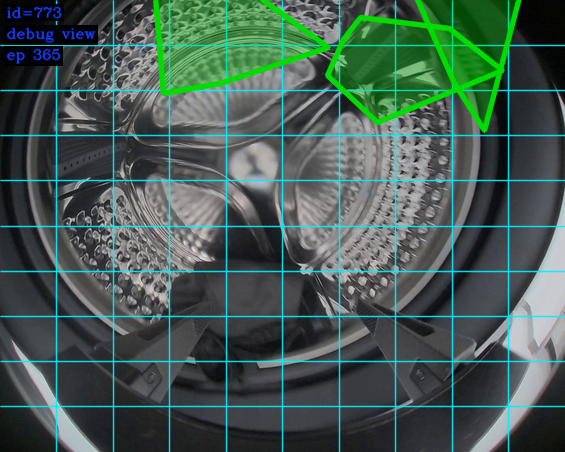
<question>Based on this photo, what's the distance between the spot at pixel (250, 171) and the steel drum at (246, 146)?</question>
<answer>about 3.8cm</answer>
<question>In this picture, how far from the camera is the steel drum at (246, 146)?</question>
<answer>about 21.2cm</answer>
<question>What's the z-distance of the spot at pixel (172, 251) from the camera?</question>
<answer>about 27.2cm</answer>
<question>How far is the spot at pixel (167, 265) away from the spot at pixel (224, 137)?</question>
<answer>about 25.2cm</answer>
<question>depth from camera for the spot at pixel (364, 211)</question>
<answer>about 28.9cm</answer>
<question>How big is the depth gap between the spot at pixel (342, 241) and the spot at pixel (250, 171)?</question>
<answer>about 9.2cm</answer>
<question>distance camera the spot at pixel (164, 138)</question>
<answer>about 18.9cm</answer>
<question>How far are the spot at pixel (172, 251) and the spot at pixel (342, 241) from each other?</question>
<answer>about 36.4cm</answer>
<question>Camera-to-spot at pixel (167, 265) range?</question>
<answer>about 24.6cm</answer>
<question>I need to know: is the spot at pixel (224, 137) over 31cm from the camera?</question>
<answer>no</answer>
